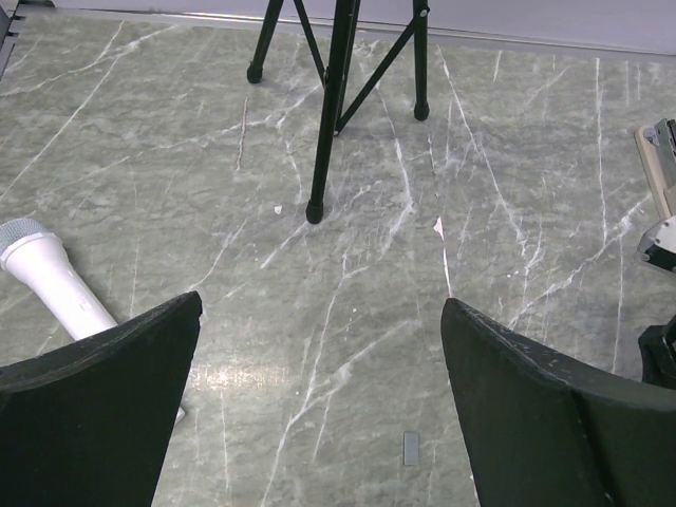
Where along the depth axis is the spot at [119, 421], counting from the camera in cm?
=> roughly 9.5 cm
How far away from the viewer does the spot at [417, 91] sit in cm?
=> roughly 46.6 cm
So how far away from us is the spot at [388, 173] in this picture in cm?
=> roughly 47.9 cm
Would you say the spot at [530, 196] is behind the spot at [232, 259], depth-wise, from the camera's view? Write 1 for yes and 0 for no.
=> 1
More than 20 cm between the camera and the spot at [136, 227]? Write 1 for yes and 0 for no.
=> 1
From the camera, how far is the spot at [33, 155] in cm?
=> roughly 44.0 cm
